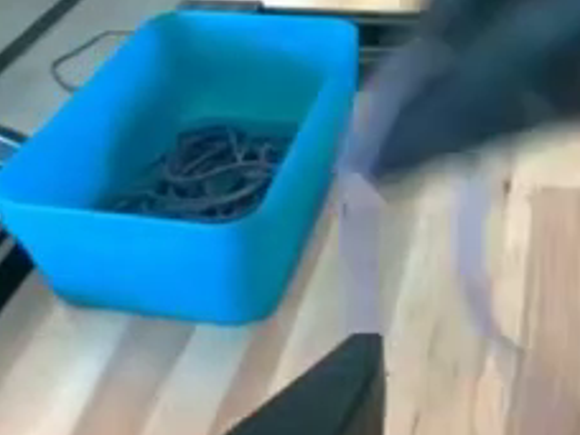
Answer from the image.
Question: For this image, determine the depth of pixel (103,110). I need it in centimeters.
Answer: about 45.6 centimeters

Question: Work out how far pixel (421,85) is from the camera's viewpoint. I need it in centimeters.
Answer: about 15.0 centimeters

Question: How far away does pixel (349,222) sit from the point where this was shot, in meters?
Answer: about 0.432 meters

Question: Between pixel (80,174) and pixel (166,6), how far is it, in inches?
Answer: about 96.9 inches

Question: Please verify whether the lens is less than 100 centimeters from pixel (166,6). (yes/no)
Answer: no

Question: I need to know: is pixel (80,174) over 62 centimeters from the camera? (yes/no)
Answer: no

